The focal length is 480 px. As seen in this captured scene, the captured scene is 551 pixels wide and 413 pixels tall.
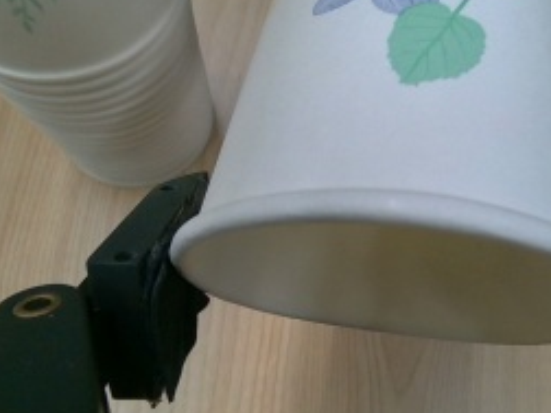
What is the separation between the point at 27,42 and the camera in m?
0.125

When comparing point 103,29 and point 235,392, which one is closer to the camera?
point 103,29

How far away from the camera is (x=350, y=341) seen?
0.682 ft

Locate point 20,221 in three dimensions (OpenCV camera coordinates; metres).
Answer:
(-0.113, 0.007, 0.222)

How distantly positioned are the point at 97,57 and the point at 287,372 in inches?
5.61

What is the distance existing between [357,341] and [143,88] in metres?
0.136

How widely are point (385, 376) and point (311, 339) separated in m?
0.036

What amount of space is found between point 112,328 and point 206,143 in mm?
177

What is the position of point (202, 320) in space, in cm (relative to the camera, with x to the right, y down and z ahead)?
(-3.1, 4.9, 21.0)

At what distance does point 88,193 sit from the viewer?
22.6 cm

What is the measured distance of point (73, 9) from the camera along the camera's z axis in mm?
120

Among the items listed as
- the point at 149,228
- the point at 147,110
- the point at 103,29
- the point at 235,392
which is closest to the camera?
the point at 149,228

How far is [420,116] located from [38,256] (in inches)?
8.25

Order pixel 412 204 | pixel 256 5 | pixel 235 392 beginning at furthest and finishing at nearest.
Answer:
1. pixel 256 5
2. pixel 235 392
3. pixel 412 204

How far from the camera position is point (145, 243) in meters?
0.067

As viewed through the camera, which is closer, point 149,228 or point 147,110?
point 149,228

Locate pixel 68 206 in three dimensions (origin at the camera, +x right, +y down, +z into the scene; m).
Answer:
(-0.093, 0.000, 0.224)

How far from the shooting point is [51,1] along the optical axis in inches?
4.54

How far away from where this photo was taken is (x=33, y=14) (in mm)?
117

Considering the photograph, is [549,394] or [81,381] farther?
[549,394]

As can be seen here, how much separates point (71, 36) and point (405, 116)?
10.8 cm

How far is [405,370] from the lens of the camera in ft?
0.671

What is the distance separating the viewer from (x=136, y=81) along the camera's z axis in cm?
15.1
